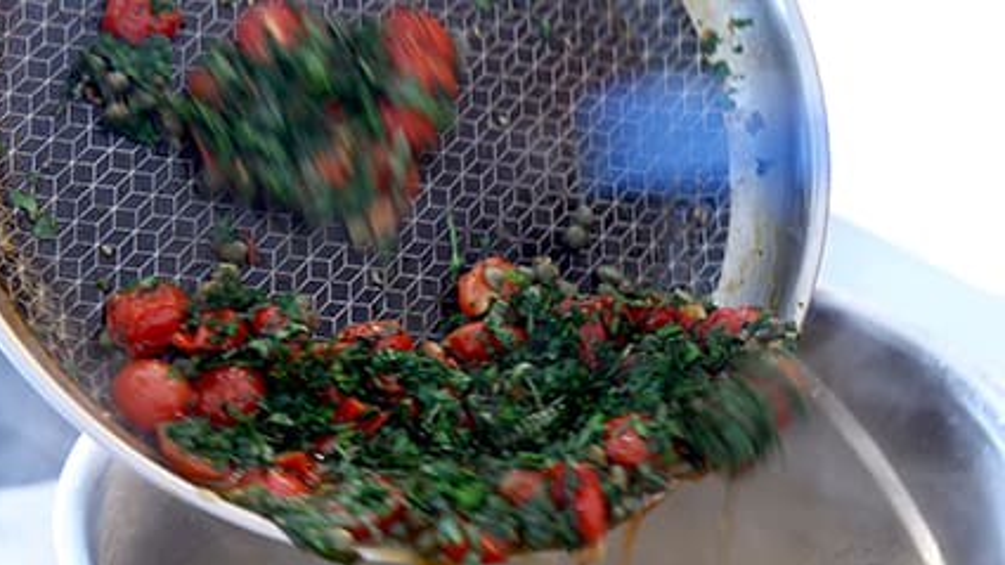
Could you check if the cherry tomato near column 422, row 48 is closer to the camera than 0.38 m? no
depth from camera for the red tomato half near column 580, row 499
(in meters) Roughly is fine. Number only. 0.62
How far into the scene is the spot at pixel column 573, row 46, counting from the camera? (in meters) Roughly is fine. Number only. 0.71
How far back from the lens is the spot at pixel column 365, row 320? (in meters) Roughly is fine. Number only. 0.69
